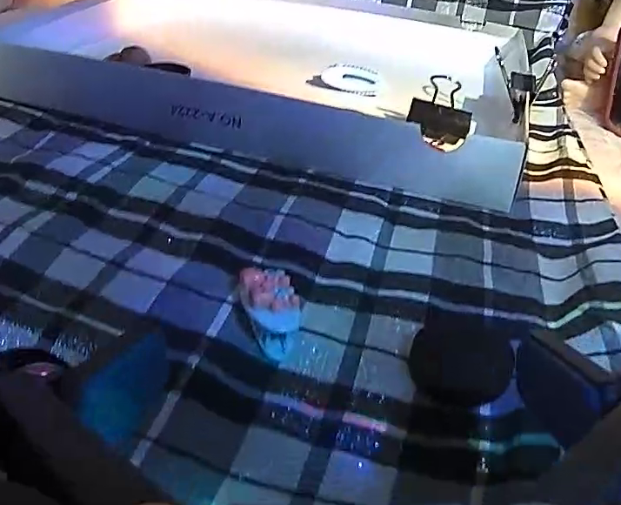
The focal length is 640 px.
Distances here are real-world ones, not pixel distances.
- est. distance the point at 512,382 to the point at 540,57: 324 millimetres.
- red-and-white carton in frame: No.
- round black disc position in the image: 460,364
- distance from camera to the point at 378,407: 186 millimetres.
